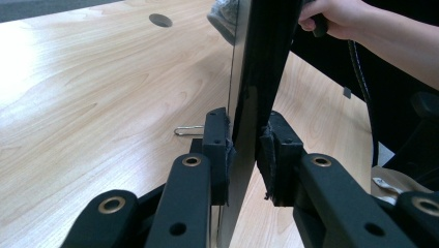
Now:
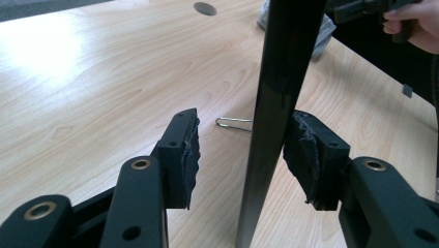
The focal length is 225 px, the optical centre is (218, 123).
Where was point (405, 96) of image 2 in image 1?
[345, 97]
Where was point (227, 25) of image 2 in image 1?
[183, 36]
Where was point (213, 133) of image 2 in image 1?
[172, 143]
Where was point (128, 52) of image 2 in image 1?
[81, 66]
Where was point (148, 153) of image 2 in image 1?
[106, 167]
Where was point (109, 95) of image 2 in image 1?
[61, 111]
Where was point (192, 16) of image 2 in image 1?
[147, 27]
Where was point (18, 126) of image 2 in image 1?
out of view
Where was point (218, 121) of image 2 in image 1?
[177, 131]
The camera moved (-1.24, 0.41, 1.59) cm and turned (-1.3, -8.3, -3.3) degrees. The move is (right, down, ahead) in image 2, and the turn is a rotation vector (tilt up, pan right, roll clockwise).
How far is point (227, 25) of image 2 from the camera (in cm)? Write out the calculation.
Same point in image 1: (183, 36)
Lens distortion: small
Without the rotation = (183, 36) rotated by (1.3, 8.3, 3.3) degrees = (221, 30)
Shift in x = 221 - 227 = -6 px, too small to triangulate
Estimated depth ≈ 44.7 cm
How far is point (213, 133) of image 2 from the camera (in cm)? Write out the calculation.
Same point in image 1: (172, 143)
Lens distortion: small
Without the rotation = (172, 143) rotated by (1.3, 8.3, 3.3) degrees = (204, 136)
Shift in x = 204 - 213 = -9 px, too small to triangulate
Estimated depth ≈ 28.5 cm
